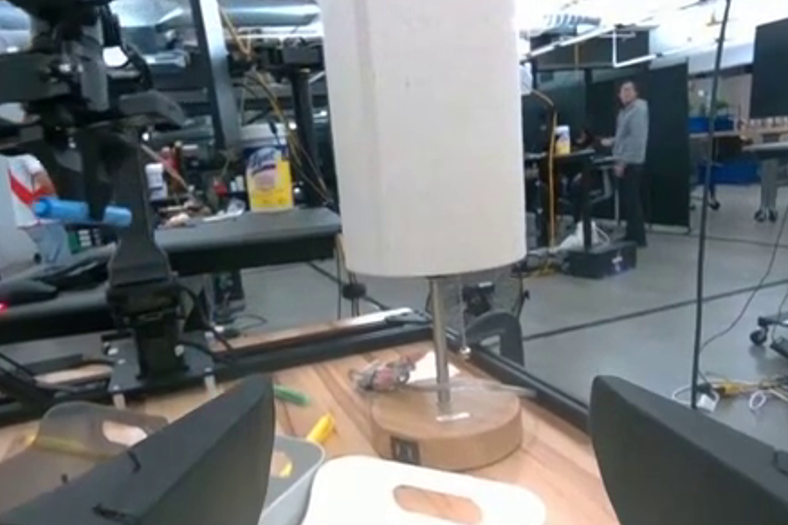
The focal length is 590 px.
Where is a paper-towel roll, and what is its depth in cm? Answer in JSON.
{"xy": [419, 42], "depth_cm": 38.9}
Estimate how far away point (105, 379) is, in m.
0.76
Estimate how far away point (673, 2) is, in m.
4.78
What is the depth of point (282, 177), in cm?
147.9
